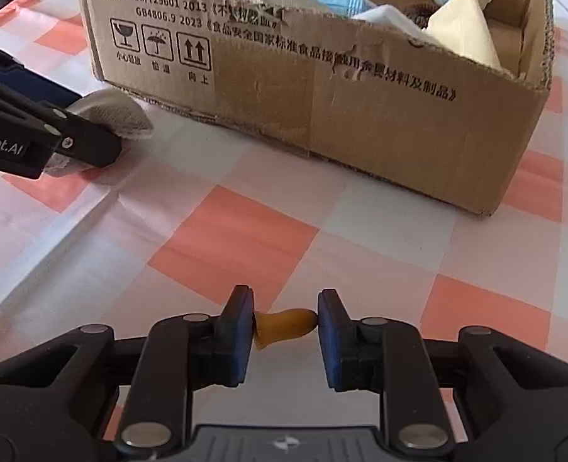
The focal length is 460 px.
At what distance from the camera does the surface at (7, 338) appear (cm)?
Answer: 16.4 cm
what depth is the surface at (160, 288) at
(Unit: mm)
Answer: 189 mm
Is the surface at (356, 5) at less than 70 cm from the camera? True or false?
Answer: True
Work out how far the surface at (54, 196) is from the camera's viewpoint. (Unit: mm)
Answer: 218 mm
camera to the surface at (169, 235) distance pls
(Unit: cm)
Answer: 20.6 cm
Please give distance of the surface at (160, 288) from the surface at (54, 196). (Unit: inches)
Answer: 3.2 in
